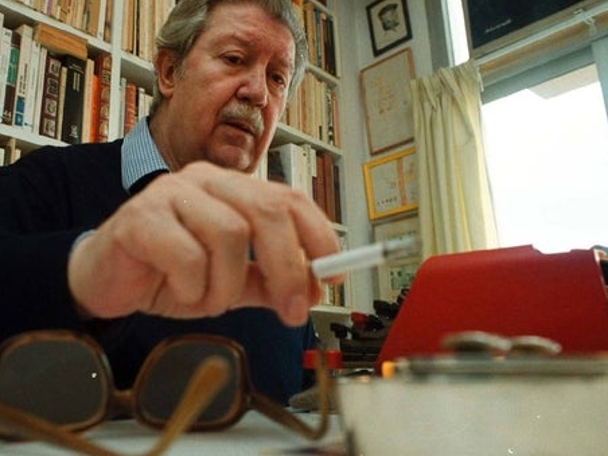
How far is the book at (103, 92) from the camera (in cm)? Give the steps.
Edges: (104, 53), (103, 141)
Real span ≈ 24.9 cm
Span in pixels = √((104 - 103)² + (141 - 53)²) = 88 px
Focal length ≈ 560 px
Distance = focal length × real span / span in pixels = 560 × 24.9 / 88 = 158.5 cm
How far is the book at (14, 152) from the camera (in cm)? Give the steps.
Edges: (11, 138), (11, 163)
Real span ≈ 6.3 cm
Span in pixels = 163 - 138 = 25 px
Distance = focal length × real span / span in pixels = 560 × 6.3 / 25 = 141.1 cm
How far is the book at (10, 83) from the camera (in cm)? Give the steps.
Edges: (17, 32), (6, 124)
Real span ≈ 23.1 cm
Span in pixels = √((17 - 6)² + (124 - 32)²) = 93 px
Distance = focal length × real span / span in pixels = 560 × 23.1 / 93 = 139.1 cm
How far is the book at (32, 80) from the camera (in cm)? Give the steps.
Edges: (36, 41), (28, 130)
Real span ≈ 22.7 cm
Span in pixels = √((36 - 28)² + (130 - 41)²) = 89 px
Distance = focal length × real span / span in pixels = 560 × 22.7 / 89 = 142.8 cm
